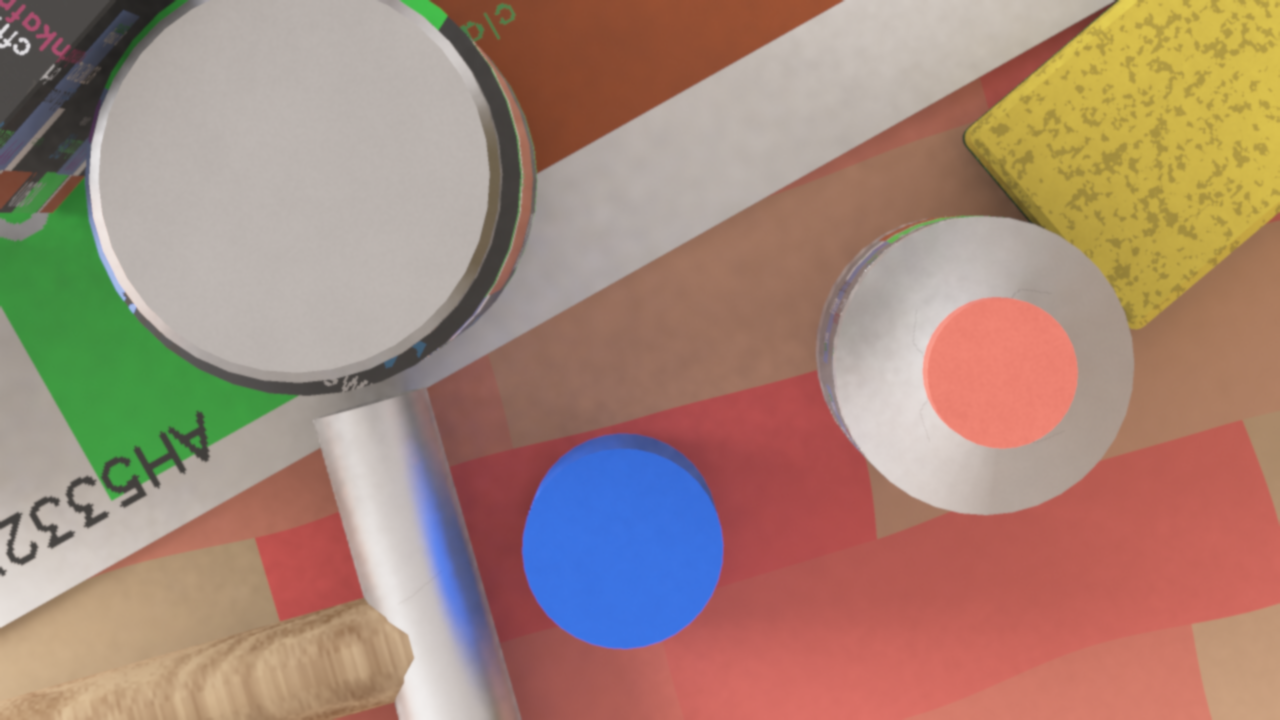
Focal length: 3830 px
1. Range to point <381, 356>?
29.1 in, roughly.
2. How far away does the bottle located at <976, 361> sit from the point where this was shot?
Approximately 30.1 in.
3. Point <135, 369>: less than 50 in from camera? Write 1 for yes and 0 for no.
1
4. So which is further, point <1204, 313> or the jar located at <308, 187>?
Farther: point <1204, 313>
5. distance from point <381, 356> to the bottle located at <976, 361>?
My estimate is 4.7 in.
